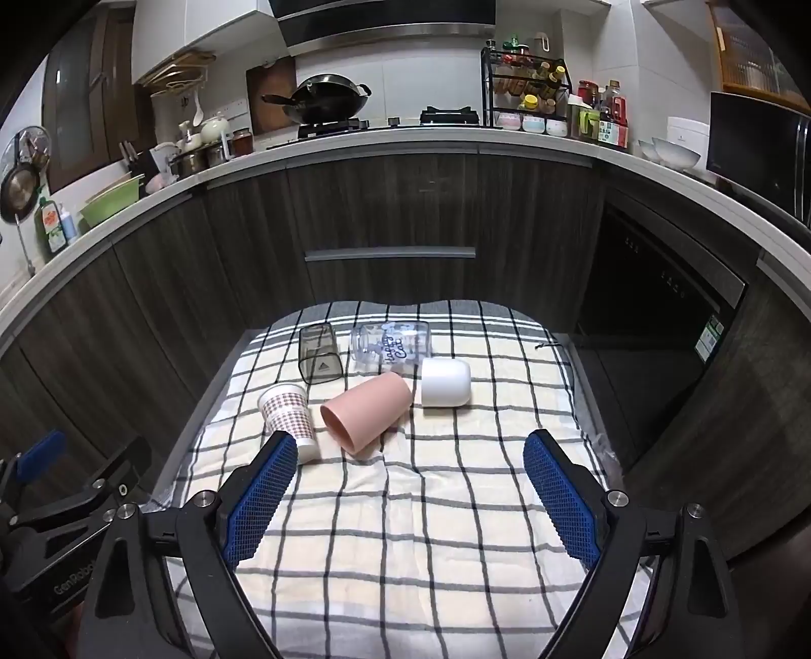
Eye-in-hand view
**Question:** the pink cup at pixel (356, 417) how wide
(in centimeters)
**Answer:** 6.6 cm

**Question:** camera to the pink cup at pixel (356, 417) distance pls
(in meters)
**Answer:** 0.348 m

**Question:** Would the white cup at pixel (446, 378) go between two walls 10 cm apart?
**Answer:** yep

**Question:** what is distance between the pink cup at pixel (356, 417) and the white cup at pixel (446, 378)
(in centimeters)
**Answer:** 12.3 cm

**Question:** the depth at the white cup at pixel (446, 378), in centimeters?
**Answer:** 39.3 cm

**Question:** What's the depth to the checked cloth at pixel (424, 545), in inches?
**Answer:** 11.2 in

